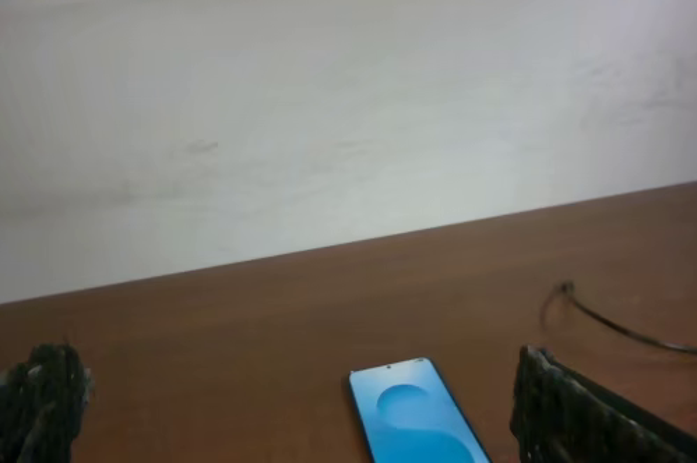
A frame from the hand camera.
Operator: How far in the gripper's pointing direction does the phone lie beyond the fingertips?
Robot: ~15.6 centimeters
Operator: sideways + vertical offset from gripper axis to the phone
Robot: right 8.0 centimeters, then down 21.5 centimeters
